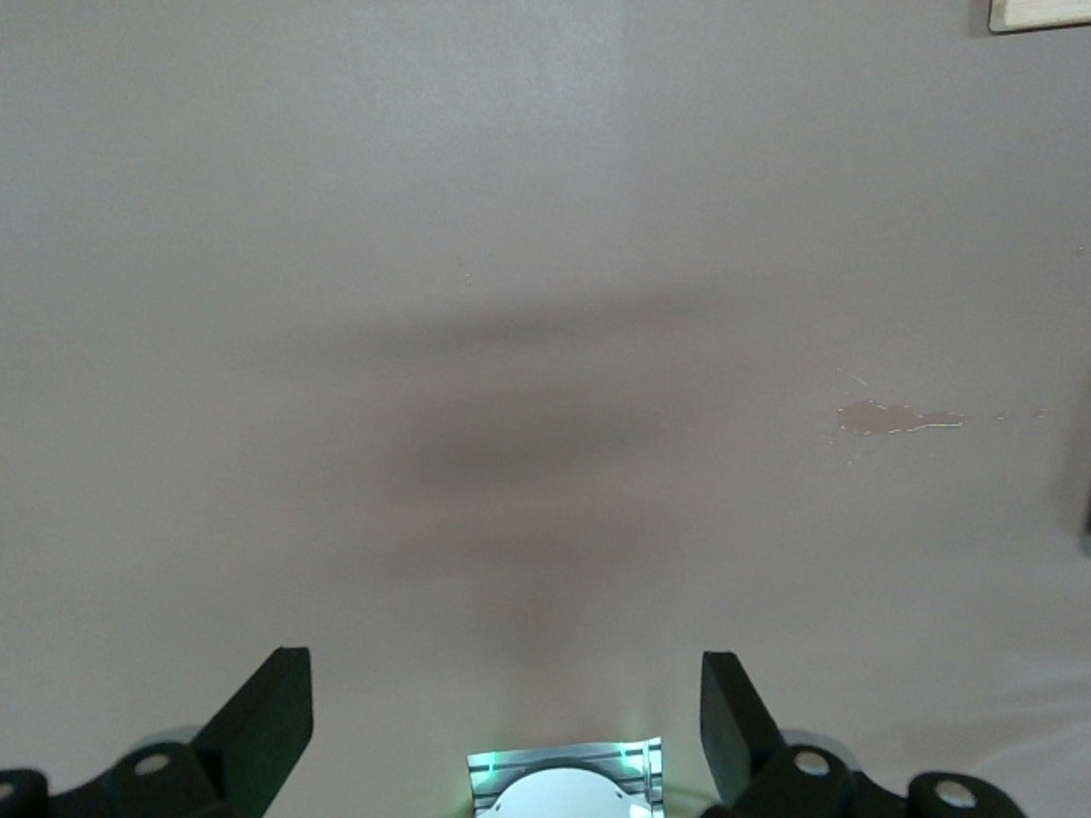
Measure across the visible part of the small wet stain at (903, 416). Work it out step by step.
Real size ≈ 11.1 cm
Edges: (839, 416), (967, 416)
Size in the image = 967 − 839 = 128 px
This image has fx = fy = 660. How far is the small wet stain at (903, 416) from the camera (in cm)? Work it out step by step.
Depth = focal length × real size / size in the image = 660 × 11.1 / 128 = 57.2 cm
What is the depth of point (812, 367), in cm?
52.7
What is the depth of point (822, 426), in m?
0.55
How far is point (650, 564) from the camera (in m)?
0.58
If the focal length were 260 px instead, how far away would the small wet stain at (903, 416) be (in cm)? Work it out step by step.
Depth = focal length × real size / size in the image = 260 × 11.1 / 128 = 22.5 cm
